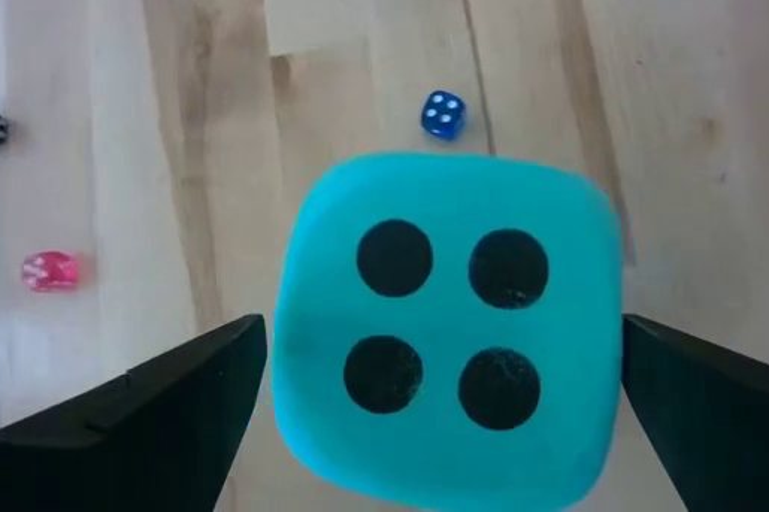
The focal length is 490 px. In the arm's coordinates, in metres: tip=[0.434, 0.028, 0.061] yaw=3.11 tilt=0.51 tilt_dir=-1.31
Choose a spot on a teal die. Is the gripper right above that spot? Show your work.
Teal die: pixel (442, 330)
Where the gripper would land: (443, 332)
Gap right in the picture ≈ 0.001 m
Gap up in the picture ≈ 0.000 m
Picture right, in the arm's axes = (cos(yaw), sin(yaw)) = (cos(3.11), sin(3.11)) = (-1.000, 0.032)
Picture up, in the arm's axes = (-sin(yaw), cos(yaw)) = (-0.032, -1.000)
Move = gap right × picture right + gap up × picture up = 0.001 × (-1.000, 0.032) + 0.000 × (-0.032, -1.000) = (-0.001, 0.000) m
Goal = tip + move = (0.434, 0.028) + (-0.001, 0.000) = (0.433, 0.028) m
Length of the move = √((-0.001)² + 0.000²) = 0.001 m
Lined up (within 0.02 m)? 0.001 < 0.02, so yes
